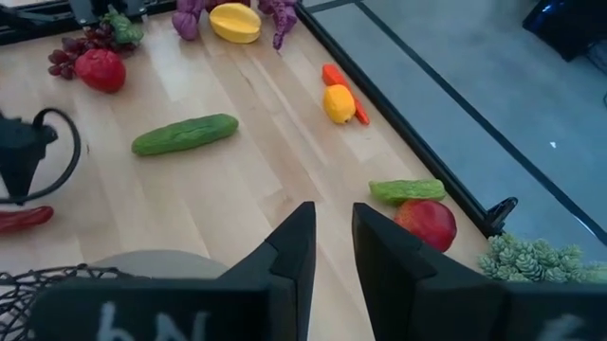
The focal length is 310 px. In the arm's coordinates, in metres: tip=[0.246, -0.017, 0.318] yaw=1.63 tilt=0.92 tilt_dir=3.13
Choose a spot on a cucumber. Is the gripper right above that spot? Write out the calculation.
Cucumber: pixel (184, 135)
Spot straight below the gripper: (286, 320)
Error right in the image ~ -0.165 m
Error up in the image ~ 0.250 m
Image right, in the arm's axes = (cos(yaw), sin(yaw)) = (cos(1.63), sin(1.63)) = (-0.059, 0.998)
Image up, in the arm's axes = (-sin(yaw), cos(yaw)) = (-0.998, -0.059)
Move = error right * image right + error up * image up = -0.165 * (-0.059, 0.998) + 0.250 * (-0.998, -0.059) = (-0.240, -0.179) m
Target = tip + move = (0.246, -0.017) + (-0.240, -0.179) = (0.006, -0.196) m
Distance to move = sqrt((-0.240)**2 + (-0.179)**2) = 0.299 m
Lined up (within 0.02 m)? 0.299 >= 0.02, so no
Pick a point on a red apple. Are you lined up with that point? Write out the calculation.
Red apple: pixel (424, 216)
Spot straight below the gripper: (286, 320)
Error right in the image ~ 0.178 m
Error up in the image ~ 0.121 m
Image right, in the arm's axes = (cos(yaw), sin(yaw)) = (cos(1.63), sin(1.63)) = (-0.059, 0.998)
Image up, in the arm's axes = (-sin(yaw), cos(yaw)) = (-0.998, -0.059)
Move = error right * image right + error up * image up = 0.178 * (-0.059, 0.998) + 0.121 * (-0.998, -0.059) = (-0.131, 0.171) m
Target = tip + move = (0.246, -0.017) + (-0.131, 0.171) = (0.115, 0.154) m
Distance to move = sqrt((-0.131)**2 + 0.171**2) = 0.215 m
Lined up (within 0.02 m)? 0.215 >= 0.02, so no
